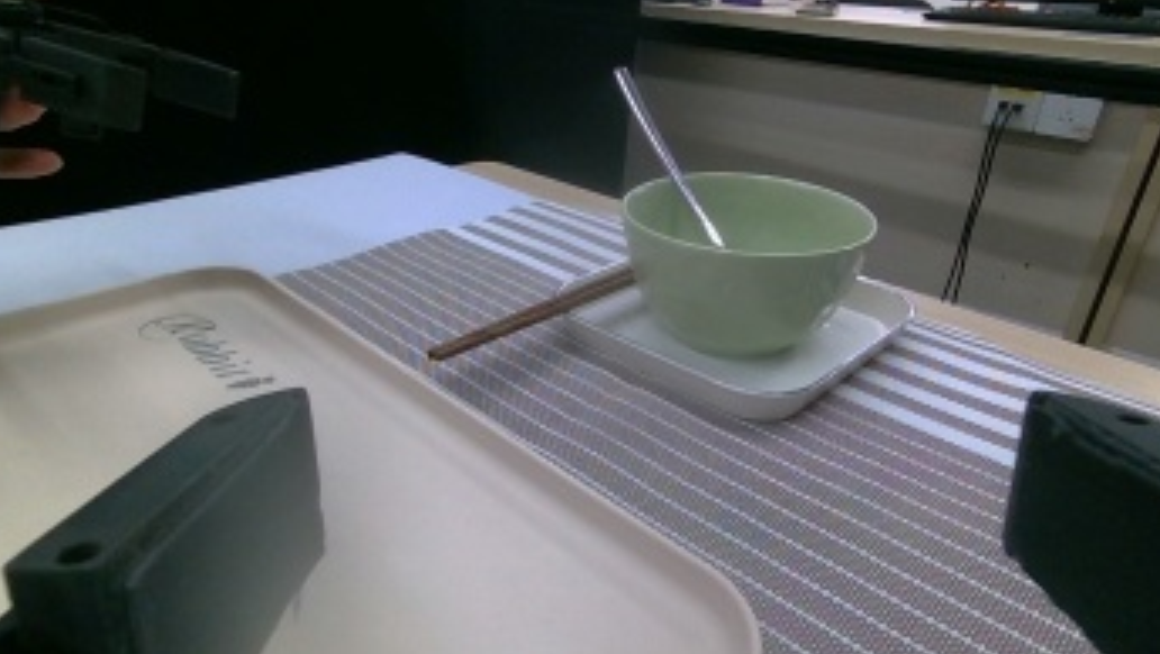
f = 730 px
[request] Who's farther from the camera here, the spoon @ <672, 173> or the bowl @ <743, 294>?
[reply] the spoon
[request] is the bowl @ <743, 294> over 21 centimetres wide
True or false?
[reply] false
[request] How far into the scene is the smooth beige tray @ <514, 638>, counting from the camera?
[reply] 216 millimetres
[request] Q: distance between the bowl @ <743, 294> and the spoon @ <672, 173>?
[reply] 111 millimetres
